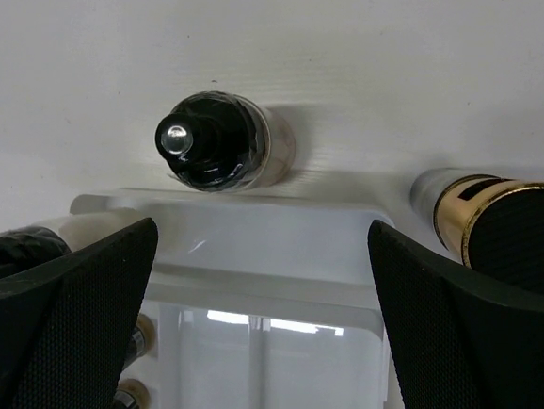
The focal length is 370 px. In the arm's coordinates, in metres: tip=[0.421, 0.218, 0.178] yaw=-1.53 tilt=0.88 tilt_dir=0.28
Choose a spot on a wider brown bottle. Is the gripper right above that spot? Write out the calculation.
Wider brown bottle: pixel (213, 140)
Going straight down, the gripper lands at: (323, 198)
Gap right in the image ≈ -0.037 m
Gap up in the image ≈ 0.038 m
Image right, in the arm's axes = (cos(yaw), sin(yaw)) = (cos(-1.53), sin(-1.53)) = (0.041, -0.999)
Image up, in the arm's axes = (-sin(yaw), cos(yaw)) = (0.999, 0.041)
Move = gap right × image right + gap up × image up = -0.037 × (0.041, -0.999) + 0.038 × (0.999, 0.041) = (0.036, 0.039) m
New position = tip + move = (0.421, 0.218) + (0.036, 0.039) = (0.457, 0.257) m
Length of the move = √(0.036² + 0.039²) = 0.053 m
Lined up (within 0.02 m)? 0.053 ≥ 0.02, so no
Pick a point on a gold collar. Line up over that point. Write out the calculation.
Gold collar: pixel (450, 207)
Going straight down, the gripper lands at: (323, 198)
Gap right in the image ≈ 0.073 m
Gap up in the image ≈ 0.008 m, ignoring height (the point only appears below the landing spot because of the viewpoint)
Image right, in the arm's axes = (cos(yaw), sin(yaw)) = (cos(-1.53), sin(-1.53)) = (0.041, -0.999)
Image up, in the arm's axes = (-sin(yaw), cos(yaw)) = (0.999, 0.041)
Move = gap right × image right + gap up × image up = 0.073 × (0.041, -0.999) + 0.008 × (0.999, 0.041) = (0.011, -0.073) m
New position = tip + move = (0.421, 0.218) + (0.011, -0.073) = (0.432, 0.145) m
Length of the move = √(0.011² + (-0.073)²) = 0.074 m
Lined up to begin with (within 0.02 m)? 0.074 ≥ 0.02, so no
